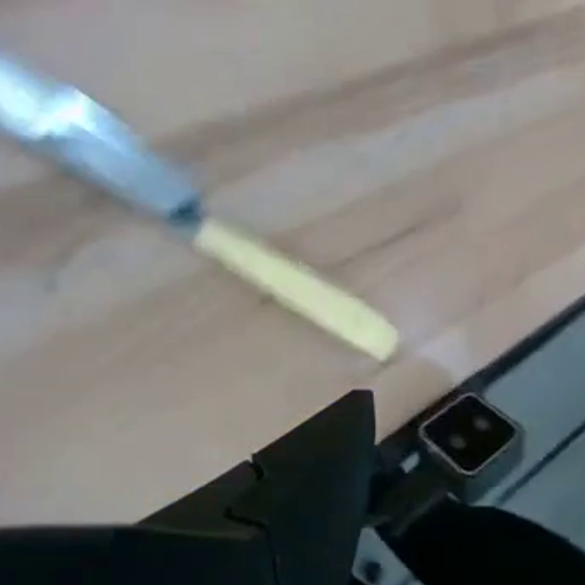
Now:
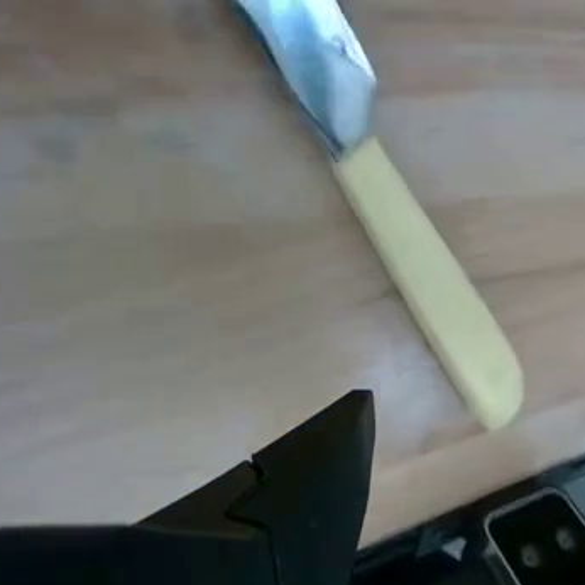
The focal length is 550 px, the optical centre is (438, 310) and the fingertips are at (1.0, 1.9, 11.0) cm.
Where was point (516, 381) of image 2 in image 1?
[387, 325]
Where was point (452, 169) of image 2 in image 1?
[274, 214]
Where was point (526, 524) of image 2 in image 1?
[450, 422]
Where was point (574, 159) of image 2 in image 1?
[355, 177]
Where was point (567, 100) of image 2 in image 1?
[331, 147]
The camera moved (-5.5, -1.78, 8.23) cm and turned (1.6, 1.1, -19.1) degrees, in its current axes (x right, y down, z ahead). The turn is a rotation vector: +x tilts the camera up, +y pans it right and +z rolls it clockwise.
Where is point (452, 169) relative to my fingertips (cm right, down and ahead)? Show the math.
In image 1: (274, 214)
Lens distortion: small
With the camera's turn undone = (274, 214) rotated by (-1.6, -1.1, 19.1) degrees = (302, 179)
Shift in x = 302 − 452 = -150 px
Pixels from centre = 302 − 438 = -136 px
Depth = (focal length × move right − pixels from centre × move ahead) ÷ shift = (550 × (-5.5) − (-136) × 8.23) ÷ (-150) = (-3025 − (-1119.28)) ÷ (-150) = -1905.72 ÷ (-150) = 12.7 cm
Right of the camera = (x − centre x) × depth ÷ focal length = (452 − 438) × 12.7 ÷ 550 = 0.3 cm
Down from the camera = (y − centre y) × depth ÷ focal length = (169 − 310) × 12.7 ÷ 550 = -3.3 cm
From the fingertips = (right, down, depth) − fingertips = (0.3, -3.3, 12.7) − (1.0, 1.9, 11.0) = (-0.7, -5.2, 1.7) cm
If I closed now, would that point be between the fingertips? no
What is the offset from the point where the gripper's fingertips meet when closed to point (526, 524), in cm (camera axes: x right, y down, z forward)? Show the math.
In image 1: (450, 422)
Lens distortion: small
With the camera's turn undone = (450, 422) rotated by (-1.6, -1.1, 19.1) degrees = (400, 434)
Shift in x = 400 − 526 = -126 px
Pixels from centre = 400 − 438 = -38 px
Depth = (focal length × move right − pixels from centre × move ahead) ÷ shift = (550 × (-5.5) − (-38) × 8.23) ÷ (-126) = (-3025 − (-312.74)) ÷ (-126) = -2712.26 ÷ (-126) = 21.5 cm
Right of the camera = (x − centre x) × depth ÷ focal length = (526 − 438) × 21.5 ÷ 550 = 3.4 cm
Down from the camera = (y − centre y) × depth ÷ focal length = (524 − 310) × 21.5 ÷ 550 = 8.4 cm
From the fingertips = (right, down, depth) − fingertips = (3.4, 8.4, 21.5) − (1.0, 1.9, 11.0) = (2.4, 6.5, 10.5) cm
If I closed now, would that point be between the fingertips? no
